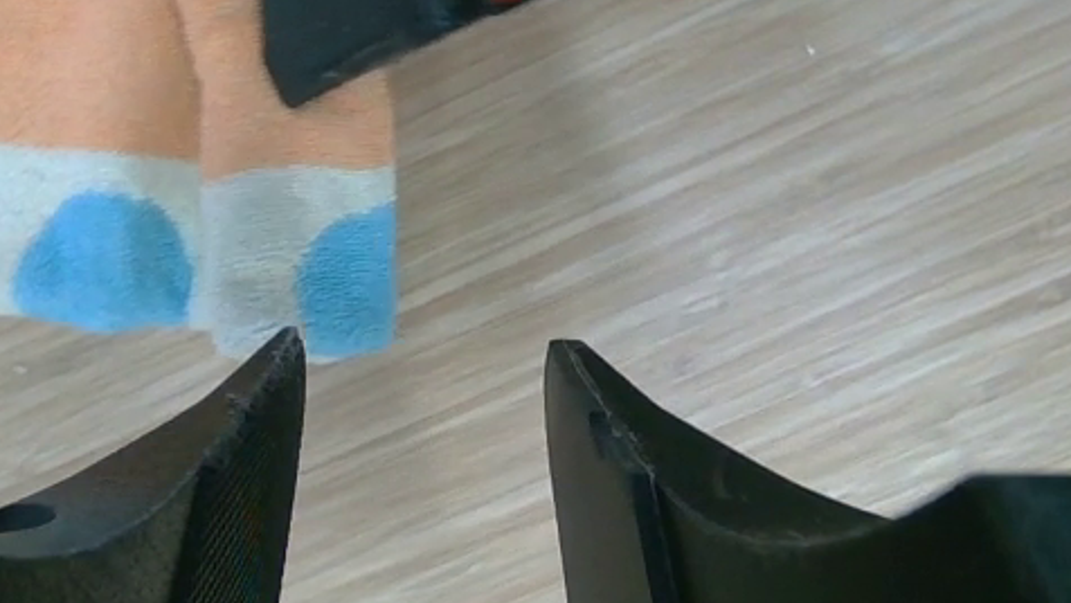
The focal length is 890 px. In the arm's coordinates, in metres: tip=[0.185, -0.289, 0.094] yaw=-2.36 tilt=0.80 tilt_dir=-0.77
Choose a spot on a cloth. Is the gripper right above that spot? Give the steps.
Cloth: at (7, 109)
Where the gripper would land: (441, 301)
Error right in the image ≈ -0.103 m
Error up in the image ≈ 0.048 m
Image right, in the arm's axes = (cos(yaw), sin(yaw)) = (cos(-2.36), sin(-2.36)) = (-0.710, -0.704)
Image up, in the arm's axes = (-sin(yaw), cos(yaw)) = (0.704, -0.710)
Move = error right * image right + error up * image up = -0.103 * (-0.710, -0.704) + 0.048 * (0.704, -0.710) = (0.107, 0.038) m
Target = tip + move = (0.185, -0.289) + (0.107, 0.038) = (0.292, -0.251) m
Length of the move = sqrt(0.107^2 + 0.038^2) = 0.114 m
Lined up (within 0.02 m)? 0.114 >= 0.02, so no
